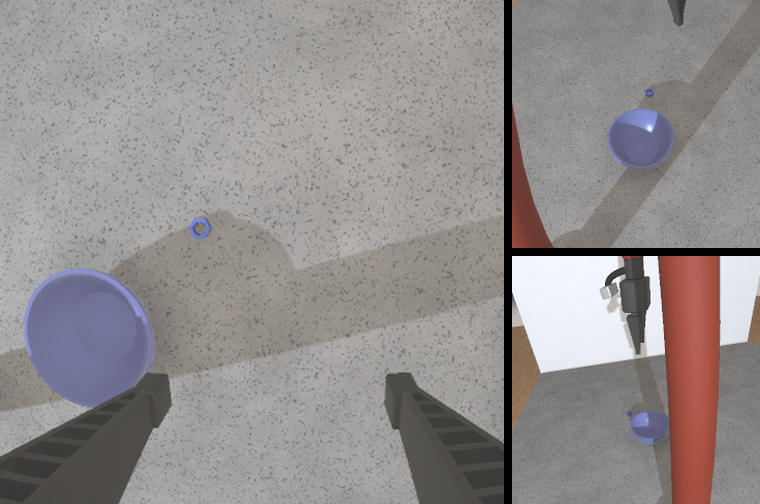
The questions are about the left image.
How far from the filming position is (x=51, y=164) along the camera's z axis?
31.0 cm

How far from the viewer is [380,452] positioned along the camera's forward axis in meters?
0.32

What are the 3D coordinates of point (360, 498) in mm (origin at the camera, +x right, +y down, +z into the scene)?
(85, 201, 328)

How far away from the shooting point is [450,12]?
274mm

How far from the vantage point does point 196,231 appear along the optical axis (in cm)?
30.9

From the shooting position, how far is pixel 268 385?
1.048ft

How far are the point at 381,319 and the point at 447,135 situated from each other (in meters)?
0.14

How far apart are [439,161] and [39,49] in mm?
301

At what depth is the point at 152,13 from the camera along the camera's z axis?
0.29 m

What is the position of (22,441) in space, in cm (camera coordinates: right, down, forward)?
(-20.6, 16.0, 34.5)

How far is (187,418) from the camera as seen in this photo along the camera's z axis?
1.077 feet

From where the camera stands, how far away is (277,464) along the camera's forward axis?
328 mm

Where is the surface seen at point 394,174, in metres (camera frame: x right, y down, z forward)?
(0.094, -0.053, 0.293)

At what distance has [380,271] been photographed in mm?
302
